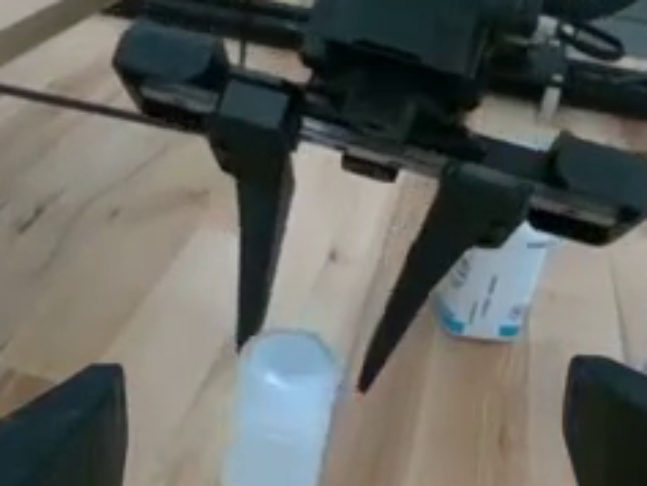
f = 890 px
1. How far is the surface at <514, 419> away from the pale translucent bottle at <282, 430>? Roughly is fine. Say it as you would aloud.
Thirteen centimetres
2. How far back from the lens is the pale translucent bottle at <282, 430>? Roughly is fine. Say it as you would aloud.
Twenty-nine centimetres
3. I'd like to know how much farther the surface at <255, 55> is than the surface at <367, 470> from where the camera is. Roughly is fine. Say it as you would aloud.
Forty-two centimetres
4. Depth reading at the surface at <28, 375>? Roughly is fine. Say it as you would aloud.
Thirty-five centimetres
5. Where along the depth axis is the surface at <514, 419>, counting from the camera? Roughly is fine. Say it as you would aloud.
Thirty-seven centimetres
6. I want to know how far the surface at <446, 137> is from the camera. Roughly is fine. Say it as you would aloud.
Thirty centimetres
7. what is distance of the surface at <640, 339> to the camera
Roughly is fine. Say it as you would aloud.
Forty-four centimetres
